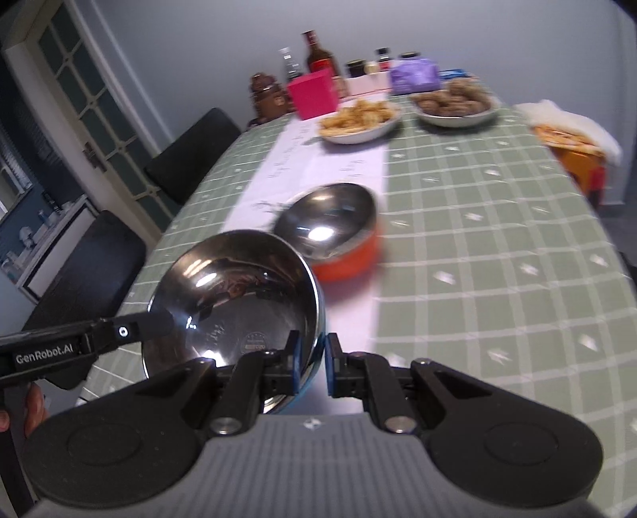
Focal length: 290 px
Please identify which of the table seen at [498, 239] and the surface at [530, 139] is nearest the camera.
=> The table seen at [498, 239]
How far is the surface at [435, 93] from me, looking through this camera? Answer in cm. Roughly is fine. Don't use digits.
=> Fifty centimetres
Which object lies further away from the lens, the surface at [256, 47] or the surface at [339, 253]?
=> The surface at [256, 47]
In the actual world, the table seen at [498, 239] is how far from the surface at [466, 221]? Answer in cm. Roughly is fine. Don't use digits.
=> Five centimetres
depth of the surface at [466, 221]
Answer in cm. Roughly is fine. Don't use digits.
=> Thirty-four centimetres
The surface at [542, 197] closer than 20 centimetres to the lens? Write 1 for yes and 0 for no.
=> 0
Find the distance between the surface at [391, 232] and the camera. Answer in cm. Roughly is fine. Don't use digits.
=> Thirty-eight centimetres
